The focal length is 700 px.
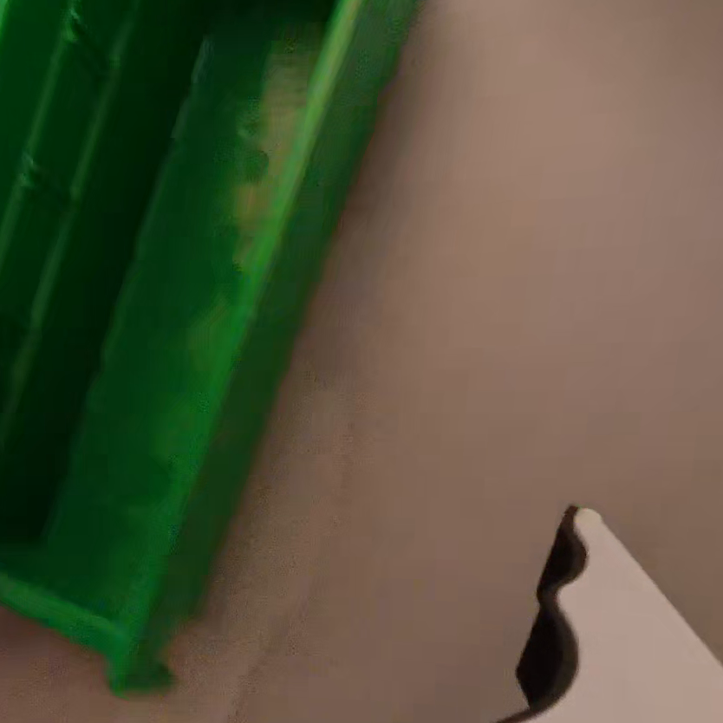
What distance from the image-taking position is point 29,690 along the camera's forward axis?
26.8 centimetres

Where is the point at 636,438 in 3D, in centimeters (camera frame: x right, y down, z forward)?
(8.8, 3.2, 27.2)

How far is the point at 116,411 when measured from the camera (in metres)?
0.282

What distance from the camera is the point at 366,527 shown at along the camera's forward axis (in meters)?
0.273

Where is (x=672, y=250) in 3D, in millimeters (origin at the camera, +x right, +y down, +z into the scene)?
(95, -29, 285)

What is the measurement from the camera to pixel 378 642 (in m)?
0.262

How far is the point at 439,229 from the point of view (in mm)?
296

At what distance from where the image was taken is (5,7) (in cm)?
21.5

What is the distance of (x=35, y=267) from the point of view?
0.798 feet

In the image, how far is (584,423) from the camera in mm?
274

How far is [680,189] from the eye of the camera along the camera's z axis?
28.9 cm
